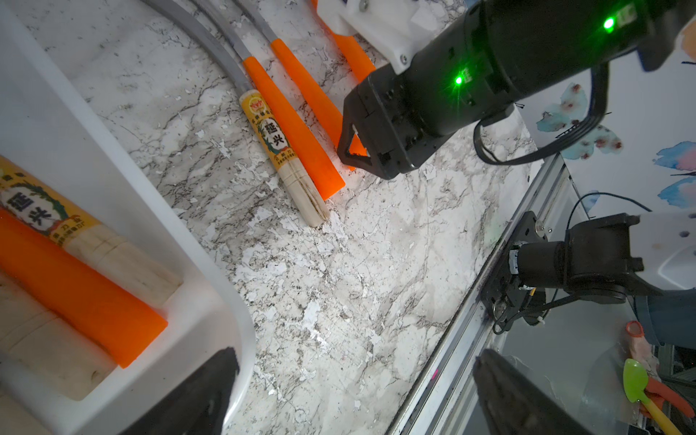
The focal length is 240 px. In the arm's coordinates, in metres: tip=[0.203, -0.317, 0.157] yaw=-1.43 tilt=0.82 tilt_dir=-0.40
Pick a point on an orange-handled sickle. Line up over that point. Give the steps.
Orange-handled sickle: pixel (75, 294)
Spot straight below the gripper: (273, 313)
Error right in the picture ≈ -0.122 m
Error up in the picture ≈ 0.020 m
Picture right, in the arm's axes = (cos(yaw), sin(yaw)) = (cos(-1.43), sin(-1.43)) = (0.140, -0.990)
Picture up, in the arm's axes = (-sin(yaw), cos(yaw)) = (0.990, 0.140)
Move = error right × picture right + error up × picture up = -0.122 × (0.140, -0.990) + 0.020 × (0.990, 0.140) = (0.003, 0.124) m
Target = tip + move = (0.203, -0.317) + (0.003, 0.124) = (0.206, -0.193) m
Distance to move = √(0.003² + 0.124²) = 0.124 m
Lined up before the move (within 0.02 m)? 0.124 ≥ 0.02, so no
